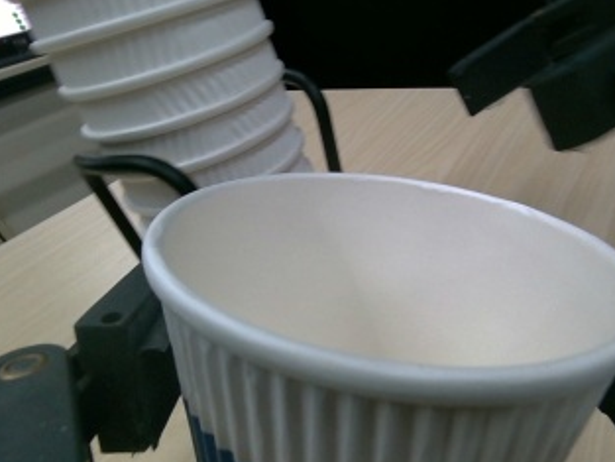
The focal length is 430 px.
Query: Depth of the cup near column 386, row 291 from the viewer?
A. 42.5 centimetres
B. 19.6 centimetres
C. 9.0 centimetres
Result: C
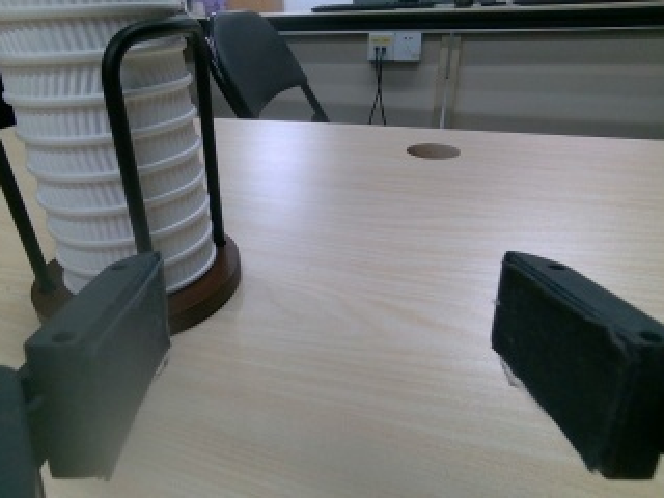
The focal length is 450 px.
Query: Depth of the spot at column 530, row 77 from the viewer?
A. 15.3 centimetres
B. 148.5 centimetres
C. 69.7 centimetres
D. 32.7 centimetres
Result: B
